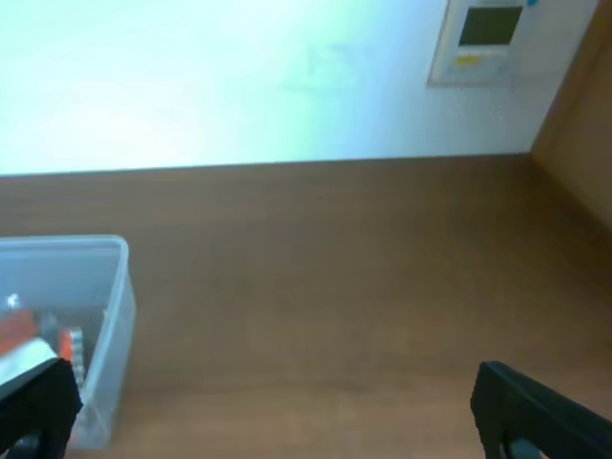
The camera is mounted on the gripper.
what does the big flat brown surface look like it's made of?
it looks like it's made of wood.
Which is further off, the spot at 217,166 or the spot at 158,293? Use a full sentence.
Of the spot at 217,166 and the spot at 158,293, the more remote from the camera is the spot at 217,166.
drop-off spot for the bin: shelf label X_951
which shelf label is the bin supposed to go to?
the bin should go to shelf label X_951.
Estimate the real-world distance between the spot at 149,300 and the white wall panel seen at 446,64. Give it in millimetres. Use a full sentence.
The distance of the spot at 149,300 from the white wall panel seen at 446,64 is about 542 millimeters.
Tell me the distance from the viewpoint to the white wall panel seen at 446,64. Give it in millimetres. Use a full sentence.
Seen from the camera, the white wall panel seen at 446,64 lies at a depth of 640 millimeters.
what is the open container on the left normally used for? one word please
storage
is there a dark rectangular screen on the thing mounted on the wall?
yes, the wall-mounted device has a dark rectangular screen.
